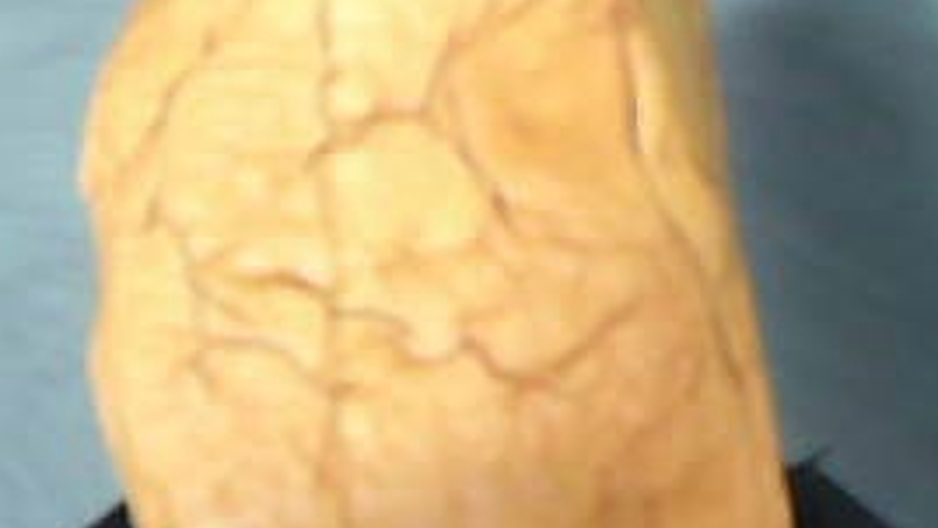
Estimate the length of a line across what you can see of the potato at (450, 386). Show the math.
True size ≈ 4.4 cm
Opposite edges: (108, 445), (757, 334)
Size in pixels = √((757 - 108)² + (445 - 334)²) = 658 px
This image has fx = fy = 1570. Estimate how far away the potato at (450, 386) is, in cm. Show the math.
Depth = focal length · true size / size in pixels = 1570 · 4.4 / 658 = 10.5 cm
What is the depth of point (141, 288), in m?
0.104
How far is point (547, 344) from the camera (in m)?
0.101
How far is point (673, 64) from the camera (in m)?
0.111
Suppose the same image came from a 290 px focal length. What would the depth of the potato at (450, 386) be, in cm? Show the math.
Depth = focal length · true size / size in pixels = 290 · 4.4 / 658 = 1.9 cm
